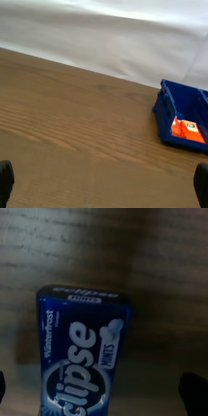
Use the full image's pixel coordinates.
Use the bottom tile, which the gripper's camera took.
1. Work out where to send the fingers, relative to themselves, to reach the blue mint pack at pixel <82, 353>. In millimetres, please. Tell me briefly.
It's 5 millimeters to the left, 21 millimeters up and 11 millimeters back.
